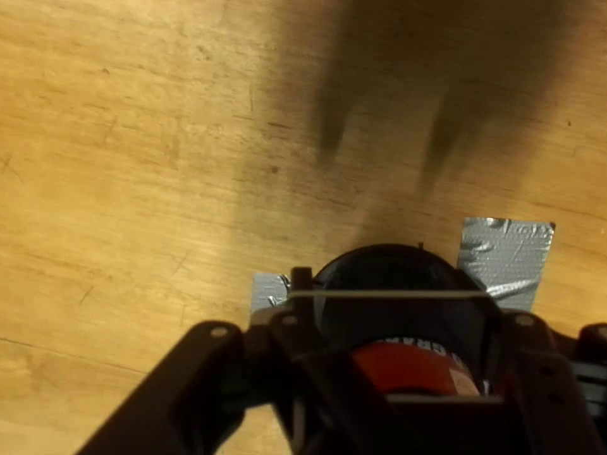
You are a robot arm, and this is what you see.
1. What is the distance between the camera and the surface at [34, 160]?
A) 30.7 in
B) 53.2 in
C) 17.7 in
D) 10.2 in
D) 10.2 in
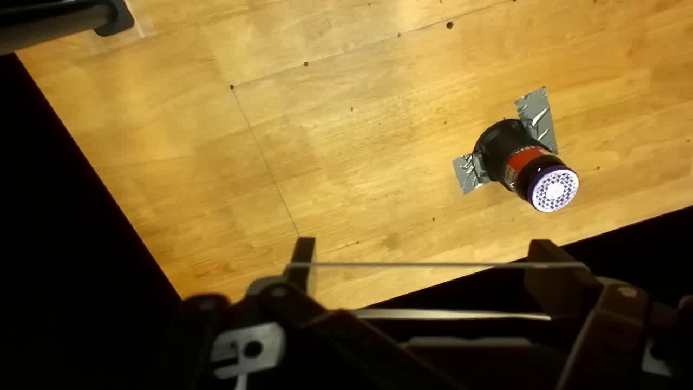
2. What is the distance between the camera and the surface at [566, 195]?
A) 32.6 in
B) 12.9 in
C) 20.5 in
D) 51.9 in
C) 20.5 in
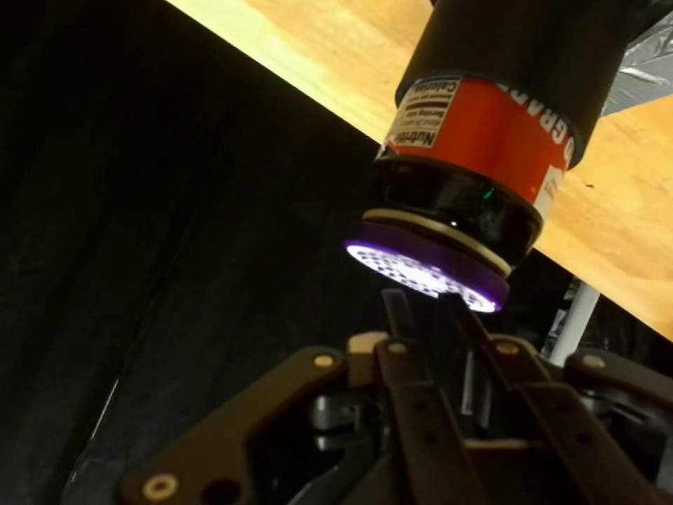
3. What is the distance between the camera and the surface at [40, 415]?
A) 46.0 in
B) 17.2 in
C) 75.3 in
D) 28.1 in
D) 28.1 in
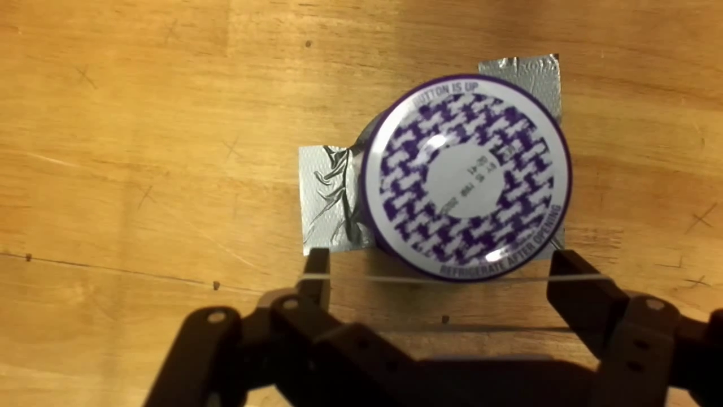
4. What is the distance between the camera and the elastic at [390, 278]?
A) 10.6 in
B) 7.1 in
A) 10.6 in
